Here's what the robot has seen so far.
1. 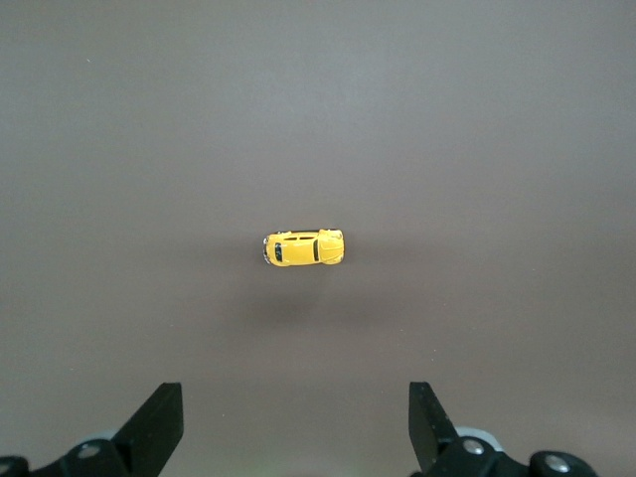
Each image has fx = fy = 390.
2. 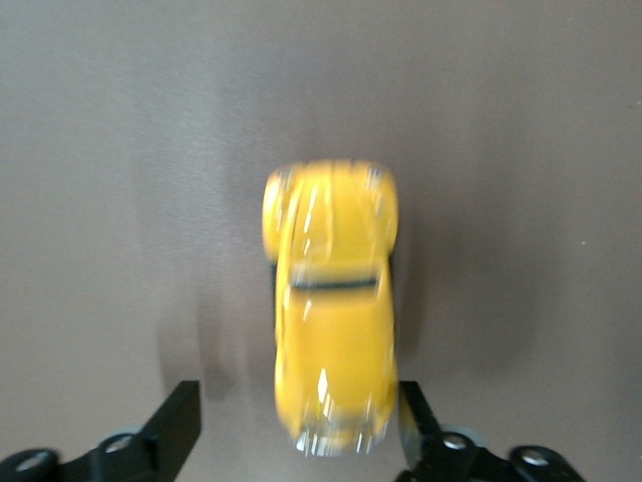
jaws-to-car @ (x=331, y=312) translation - 1.3 centimeters right, then 4.6 centimeters up, then 4.2 centimeters back
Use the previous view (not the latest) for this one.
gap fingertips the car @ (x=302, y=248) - 34.7 centimeters
